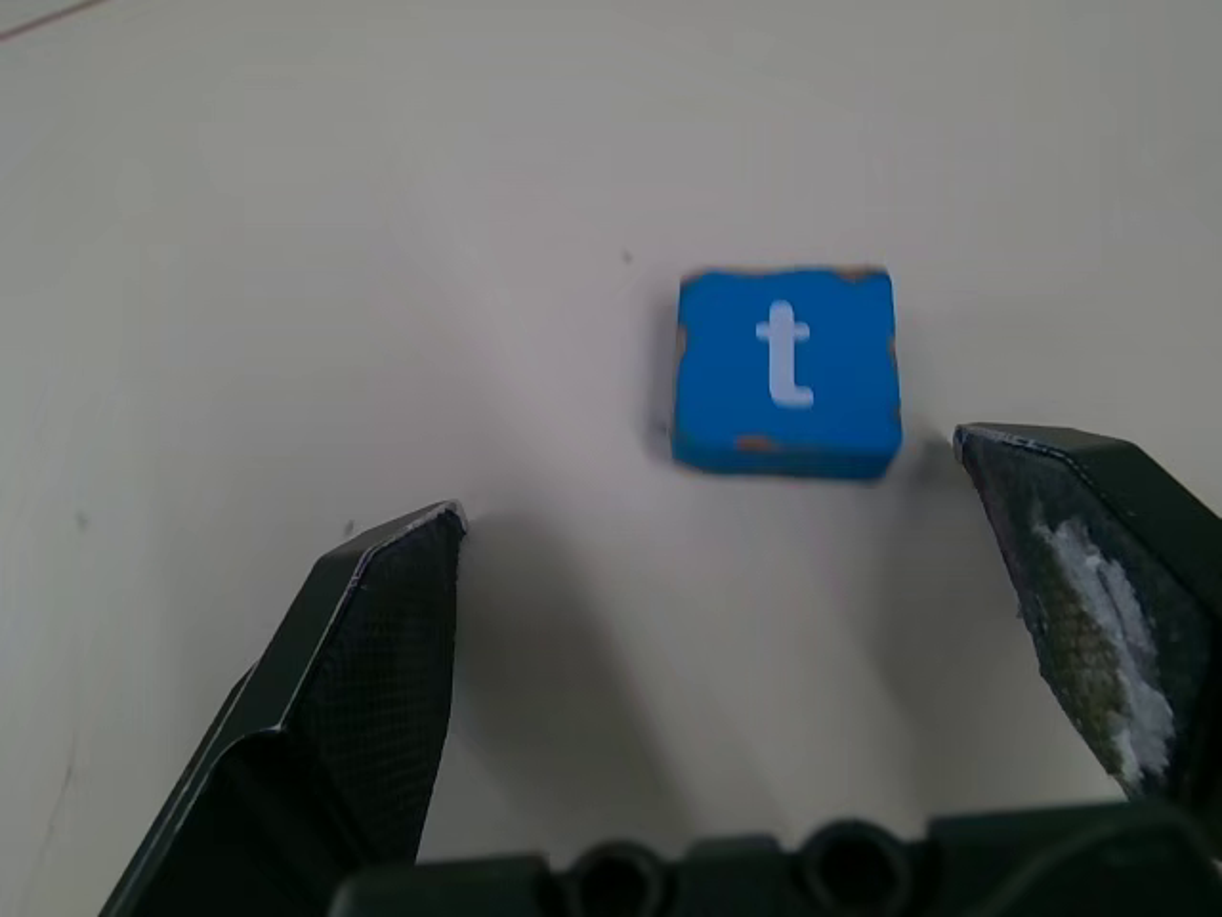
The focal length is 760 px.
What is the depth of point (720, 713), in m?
0.10
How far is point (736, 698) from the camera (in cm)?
9.6
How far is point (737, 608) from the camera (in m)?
0.10
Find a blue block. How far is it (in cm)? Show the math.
Location: (787, 386)
Edges: (676, 374), (896, 374)
Size in the image = 896 − 676 = 220 px
Real size ≈ 2.9 cm
Depth = focal length × real size ÷ size in the image = 760 × 2.9 ÷ 220 = 10.0 cm
